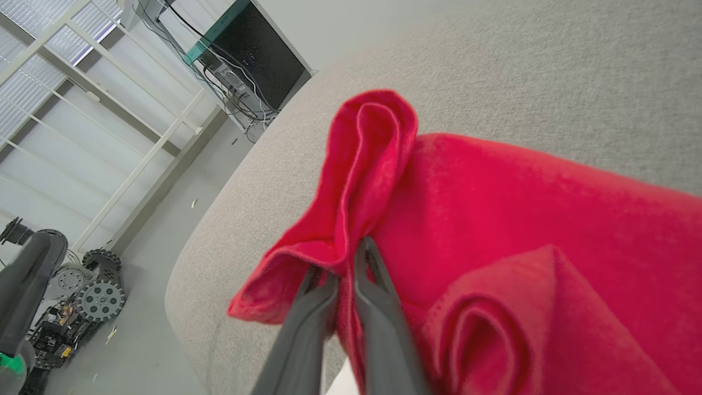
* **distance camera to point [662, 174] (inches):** 4.6
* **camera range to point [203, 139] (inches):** 92.9
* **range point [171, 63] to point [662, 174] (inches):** 103.5
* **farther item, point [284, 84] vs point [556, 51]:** point [284, 84]
